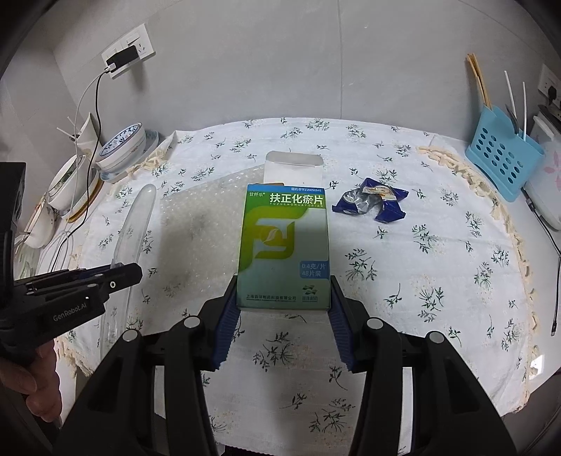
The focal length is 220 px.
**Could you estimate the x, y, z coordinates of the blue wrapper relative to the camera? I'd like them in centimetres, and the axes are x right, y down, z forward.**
(9.8, -3.8, 27.6)

